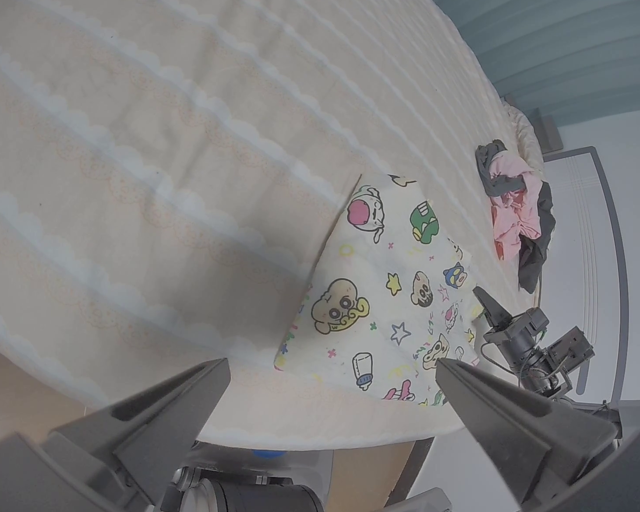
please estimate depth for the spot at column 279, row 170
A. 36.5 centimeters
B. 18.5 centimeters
B
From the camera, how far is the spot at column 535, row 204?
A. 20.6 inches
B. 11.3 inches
A
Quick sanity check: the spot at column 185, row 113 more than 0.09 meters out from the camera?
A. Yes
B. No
A
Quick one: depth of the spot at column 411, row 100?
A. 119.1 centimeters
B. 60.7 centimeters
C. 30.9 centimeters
C
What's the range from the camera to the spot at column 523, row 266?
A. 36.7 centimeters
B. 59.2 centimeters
B
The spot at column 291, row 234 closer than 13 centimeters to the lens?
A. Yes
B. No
B
